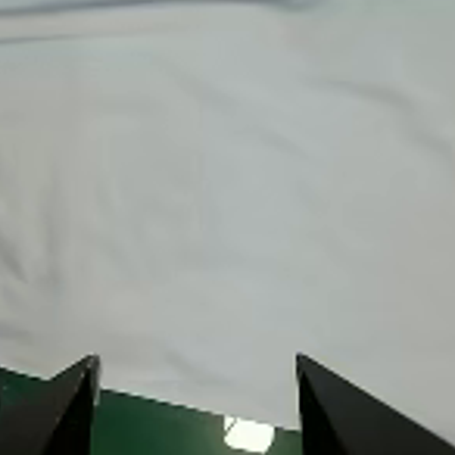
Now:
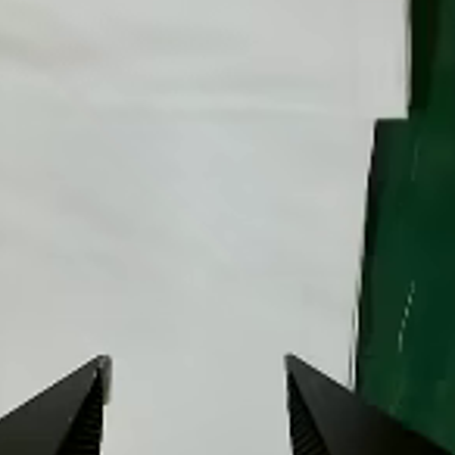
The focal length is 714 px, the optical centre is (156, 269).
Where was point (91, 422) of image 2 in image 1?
on the gripper
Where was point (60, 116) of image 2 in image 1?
[244, 159]
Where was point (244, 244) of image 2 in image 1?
[415, 290]
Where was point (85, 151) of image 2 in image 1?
[264, 192]
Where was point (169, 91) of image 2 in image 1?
[352, 141]
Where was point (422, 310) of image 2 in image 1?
out of view
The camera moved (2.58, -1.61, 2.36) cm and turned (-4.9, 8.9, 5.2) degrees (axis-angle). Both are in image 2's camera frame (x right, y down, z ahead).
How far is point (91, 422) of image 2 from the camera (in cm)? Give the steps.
Same point in image 1: it moves with the camera, so can't triangulate
Estimated depth ≈ 14.6 cm
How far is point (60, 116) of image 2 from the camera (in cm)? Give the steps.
Same point in image 1: (244, 159)
Lens distortion: small
Without the rotation = (244, 159) rotated by (4.9, -8.9, -5.2) degrees = (120, 94)
Shift in x = 120 - 60 = 60 px
Pixels from centre = 120 - 156 = -36 px
Depth = (focal length × move right - pixels from centre × move ahead) / shift = (714 × 2.58 - (-36) × 2.36) / 60 = (1842.12 - (-84.96)) / 60 = 1927.08 / 60 = 32.1 cm
